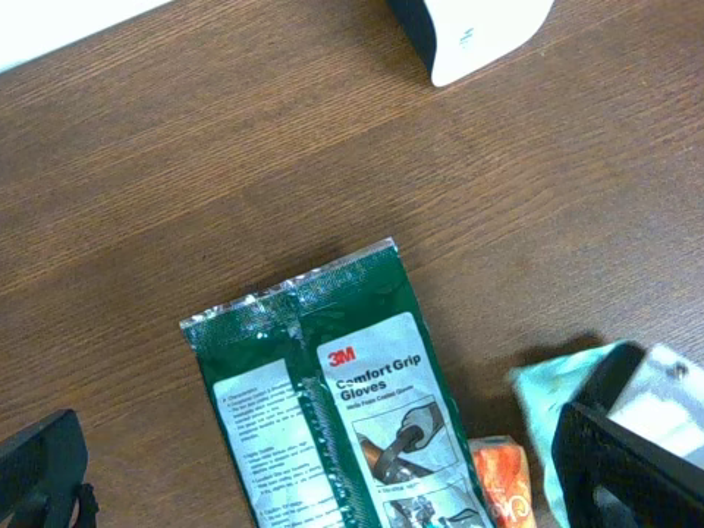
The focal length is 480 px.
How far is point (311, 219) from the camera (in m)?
0.316
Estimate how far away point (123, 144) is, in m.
0.324
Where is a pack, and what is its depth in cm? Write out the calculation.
Location: (329, 393)
Opposite edges: (233, 460), (443, 381)
Size in pixels = sqrt((443 - 233)^2 + (460 - 381)^2) = 224 px
Actual size ≈ 13.2 cm
Depth = focal length * actual size / size in pixels = 480 * 13.2 / 224 = 28.3 cm
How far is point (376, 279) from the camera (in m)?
0.279
